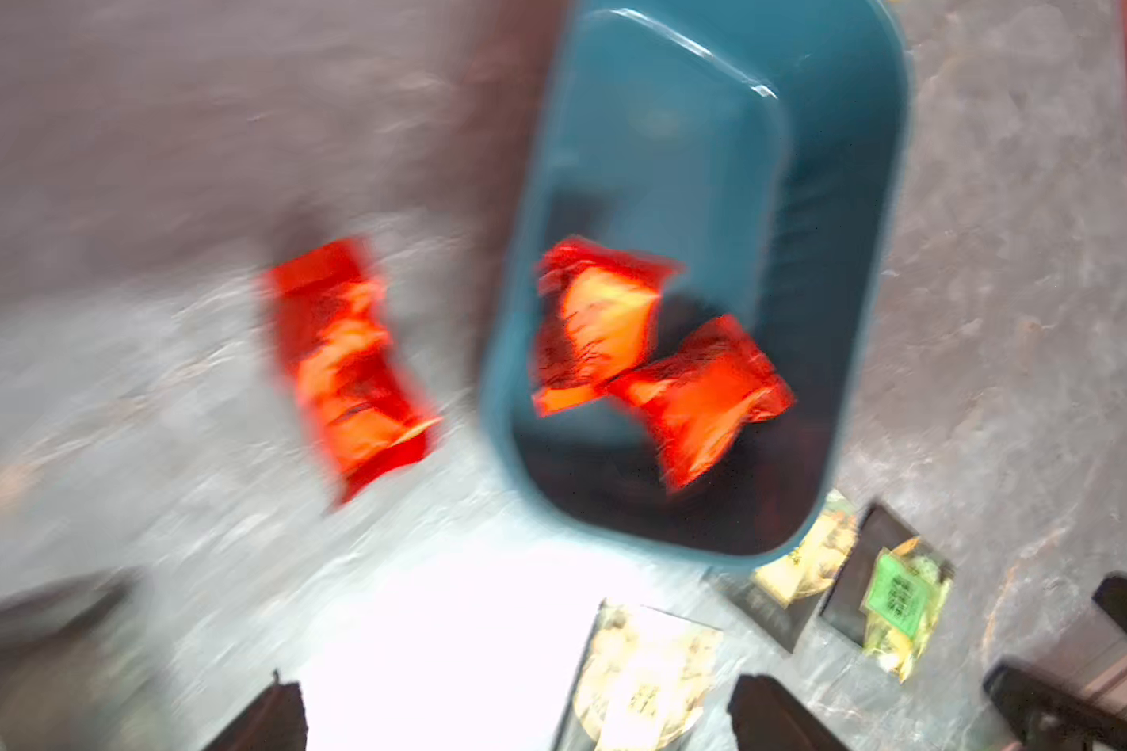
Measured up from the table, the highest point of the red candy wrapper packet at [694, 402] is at 5 cm.
